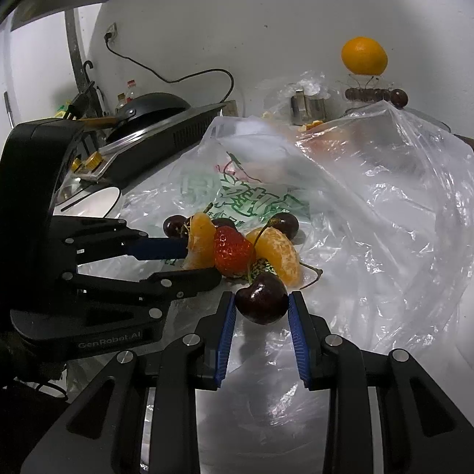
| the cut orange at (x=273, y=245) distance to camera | 15.3 cm |
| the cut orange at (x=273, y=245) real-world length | 4.0 cm |
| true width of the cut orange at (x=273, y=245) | 2.0 cm |
